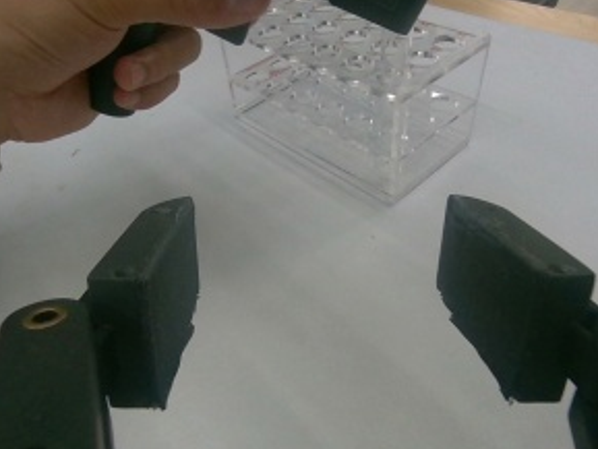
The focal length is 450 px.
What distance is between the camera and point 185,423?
0.19m

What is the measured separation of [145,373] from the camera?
7.4cm

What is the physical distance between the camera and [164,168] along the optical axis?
0.32 meters

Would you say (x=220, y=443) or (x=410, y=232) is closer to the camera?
(x=220, y=443)

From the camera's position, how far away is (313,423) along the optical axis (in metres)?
0.18

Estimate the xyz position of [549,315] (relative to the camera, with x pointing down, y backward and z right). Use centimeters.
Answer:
(1.5, -7.6, 4.2)

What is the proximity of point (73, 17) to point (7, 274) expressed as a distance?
171mm

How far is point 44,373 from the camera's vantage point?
57 millimetres

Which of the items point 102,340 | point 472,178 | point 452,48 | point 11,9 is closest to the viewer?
point 102,340

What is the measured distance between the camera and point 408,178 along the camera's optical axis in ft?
0.89

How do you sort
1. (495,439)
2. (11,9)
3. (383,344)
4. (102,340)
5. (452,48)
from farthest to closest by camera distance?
1. (452,48)
2. (383,344)
3. (495,439)
4. (11,9)
5. (102,340)

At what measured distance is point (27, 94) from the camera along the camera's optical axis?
0.573 ft

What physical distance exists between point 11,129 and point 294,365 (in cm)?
15.7

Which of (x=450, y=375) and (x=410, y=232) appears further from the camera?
(x=410, y=232)

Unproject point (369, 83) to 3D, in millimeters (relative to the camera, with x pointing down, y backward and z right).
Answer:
(-73, -235, 36)

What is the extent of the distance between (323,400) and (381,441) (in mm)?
28

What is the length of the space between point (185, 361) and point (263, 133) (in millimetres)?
183

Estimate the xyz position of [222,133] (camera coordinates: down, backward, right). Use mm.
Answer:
(-68, -338, -58)

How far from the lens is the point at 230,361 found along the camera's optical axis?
207 millimetres

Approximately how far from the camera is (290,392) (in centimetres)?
19.4

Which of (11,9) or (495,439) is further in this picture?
(495,439)

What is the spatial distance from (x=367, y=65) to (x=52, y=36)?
15.4 cm

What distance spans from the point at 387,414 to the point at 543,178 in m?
0.18
